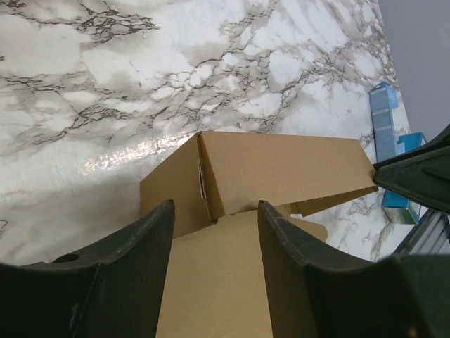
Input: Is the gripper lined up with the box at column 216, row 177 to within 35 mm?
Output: Yep.
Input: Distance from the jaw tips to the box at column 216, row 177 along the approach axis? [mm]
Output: 8 mm.
